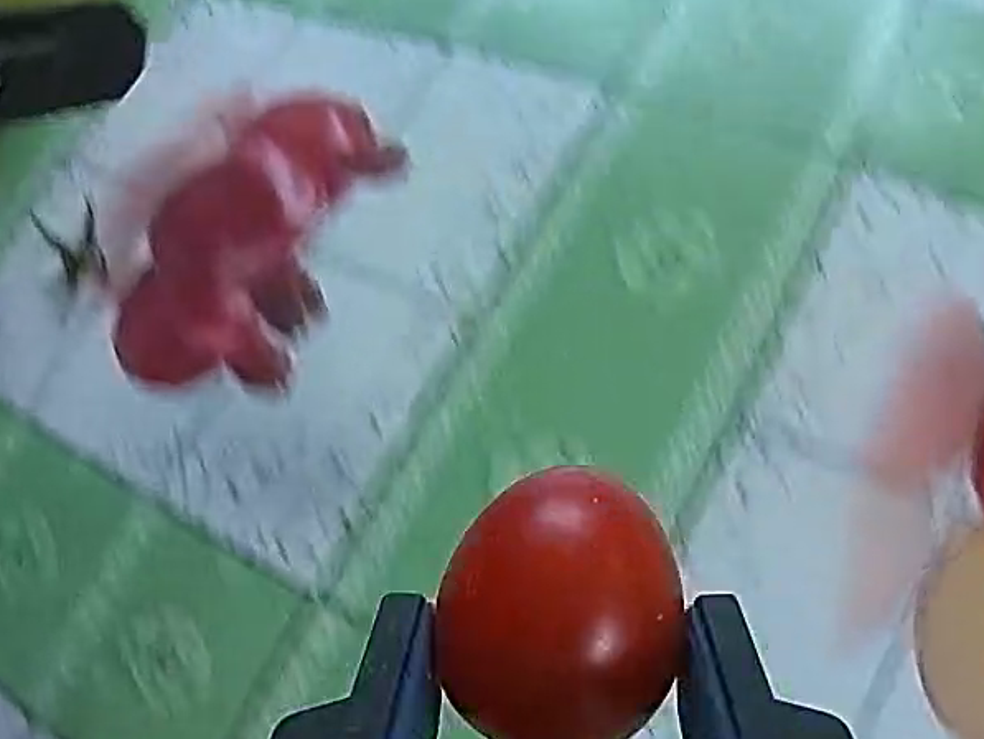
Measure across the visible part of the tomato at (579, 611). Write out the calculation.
True span ≈ 2.8 cm
Edge pixels: (437, 611), (683, 611)
Span in the image = 683 - 437 = 246 px
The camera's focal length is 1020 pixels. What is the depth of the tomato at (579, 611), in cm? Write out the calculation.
Distance from the camera = focal length × true span / span in the image = 1020 × 2.8 / 246 = 11.6 cm
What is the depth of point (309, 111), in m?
0.256
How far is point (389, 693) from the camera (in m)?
0.099
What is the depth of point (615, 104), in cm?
23.8
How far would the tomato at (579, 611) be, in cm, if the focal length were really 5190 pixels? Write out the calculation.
Distance from the camera = focal length × true span / span in the image = 5190 × 2.8 / 246 = 59.1 cm
